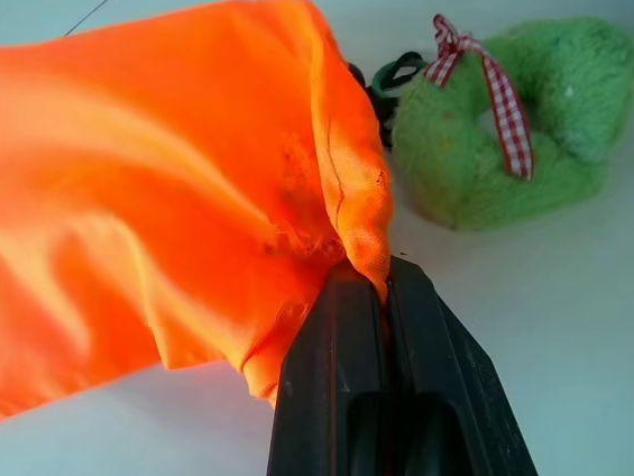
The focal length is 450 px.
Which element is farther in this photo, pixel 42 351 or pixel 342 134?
pixel 42 351

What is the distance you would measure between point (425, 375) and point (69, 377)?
120 mm

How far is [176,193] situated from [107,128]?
3.0 centimetres

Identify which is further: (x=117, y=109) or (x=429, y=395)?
(x=117, y=109)

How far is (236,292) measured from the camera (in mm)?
101

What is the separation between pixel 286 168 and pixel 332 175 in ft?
0.081

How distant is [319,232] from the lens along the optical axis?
0.106 m

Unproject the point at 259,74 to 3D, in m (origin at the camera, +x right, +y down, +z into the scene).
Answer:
(-0.015, -0.044, 0.121)

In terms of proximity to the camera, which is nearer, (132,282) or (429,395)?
(429,395)

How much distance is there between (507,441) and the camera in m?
0.056

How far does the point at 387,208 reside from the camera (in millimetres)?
85

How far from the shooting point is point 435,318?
0.231ft

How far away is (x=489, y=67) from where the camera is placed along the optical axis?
0.133m

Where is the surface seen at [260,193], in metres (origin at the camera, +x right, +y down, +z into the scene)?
(-0.013, -0.011, 0.106)

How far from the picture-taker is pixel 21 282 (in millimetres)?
130

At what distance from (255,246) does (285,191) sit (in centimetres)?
1.5

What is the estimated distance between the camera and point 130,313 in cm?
12.7

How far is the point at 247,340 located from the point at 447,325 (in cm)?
4.6

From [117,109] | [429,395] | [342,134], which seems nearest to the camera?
[429,395]

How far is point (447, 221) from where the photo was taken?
14.2 cm

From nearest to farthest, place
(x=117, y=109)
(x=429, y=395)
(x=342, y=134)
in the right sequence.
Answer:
(x=429, y=395) → (x=342, y=134) → (x=117, y=109)

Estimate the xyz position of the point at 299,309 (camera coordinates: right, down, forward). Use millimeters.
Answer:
(-4, 16, 99)

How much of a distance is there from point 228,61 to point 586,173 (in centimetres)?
11.1
